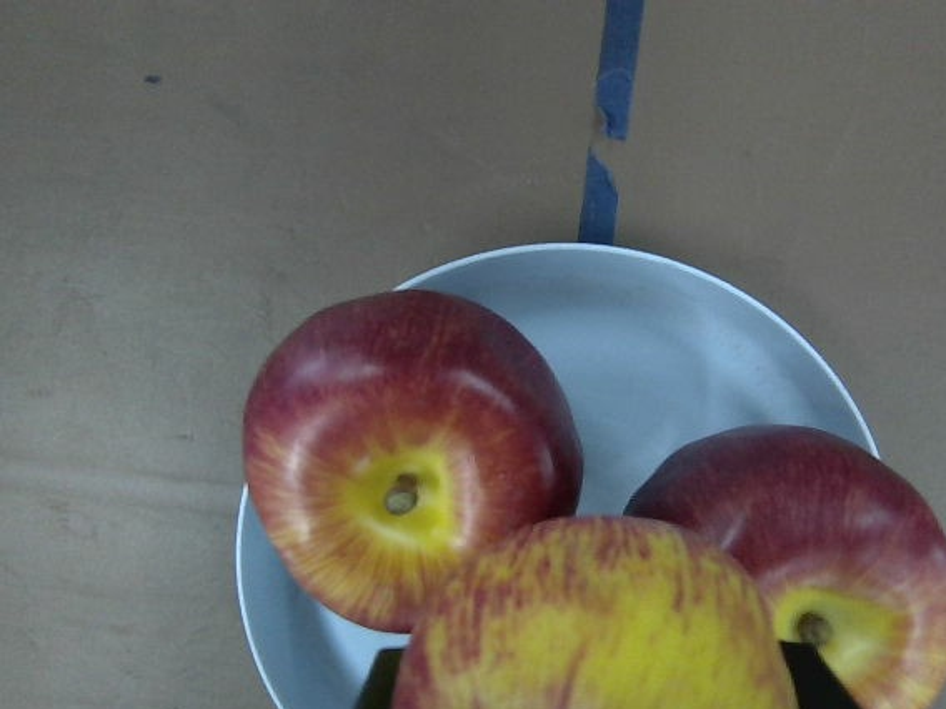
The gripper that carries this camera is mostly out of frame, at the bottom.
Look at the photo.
How long is a straight line from the fingertips to the plate located at (663, 356)? [inches] 3.8 in.
